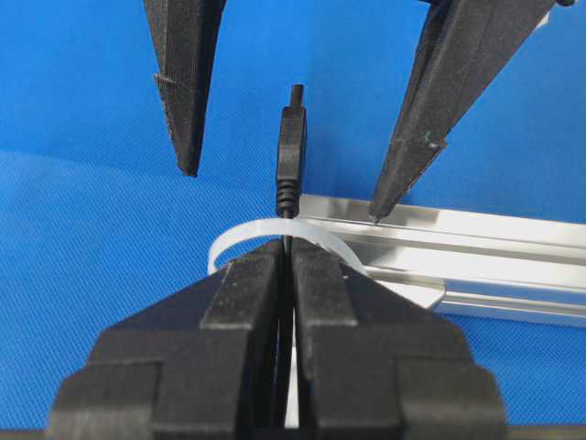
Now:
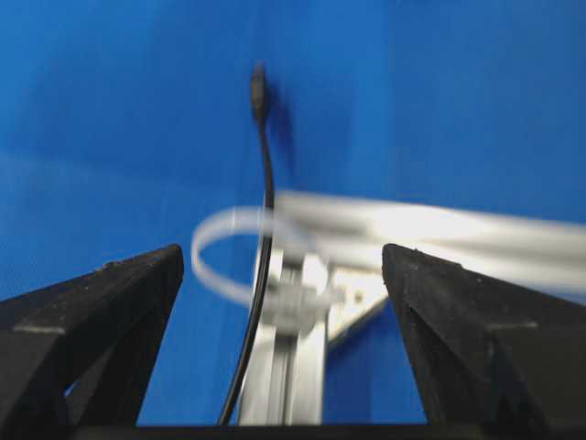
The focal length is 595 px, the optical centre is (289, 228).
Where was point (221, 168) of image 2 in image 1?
[236, 161]
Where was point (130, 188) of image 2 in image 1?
[135, 185]
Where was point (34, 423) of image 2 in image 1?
on the gripper
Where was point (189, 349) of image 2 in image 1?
hidden
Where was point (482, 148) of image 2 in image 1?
[527, 137]
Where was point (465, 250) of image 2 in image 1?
[520, 254]
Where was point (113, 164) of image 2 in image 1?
[115, 158]
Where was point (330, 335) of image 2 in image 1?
hidden
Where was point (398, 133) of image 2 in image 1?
hidden
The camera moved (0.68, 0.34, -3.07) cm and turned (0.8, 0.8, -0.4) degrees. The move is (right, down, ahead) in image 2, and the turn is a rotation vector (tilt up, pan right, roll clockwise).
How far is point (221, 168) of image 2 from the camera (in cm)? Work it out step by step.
In image 1: (236, 161)
Lens distortion: small
Corrected for the turn = (236, 161) rotated by (-0.8, -0.8, 0.4) degrees = (228, 169)
Disparity in x = 228 − 221 = 7 px, too small to triangulate
Estimated depth ≈ 28.5 cm
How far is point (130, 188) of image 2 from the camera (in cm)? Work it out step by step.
In image 1: (135, 185)
Lens distortion: small
Corrected for the turn = (135, 185) rotated by (-0.8, -0.8, 0.4) degrees = (127, 192)
Disparity in y = 192 − 188 = 4 px, too small to triangulate
Estimated depth ≈ 27.5 cm
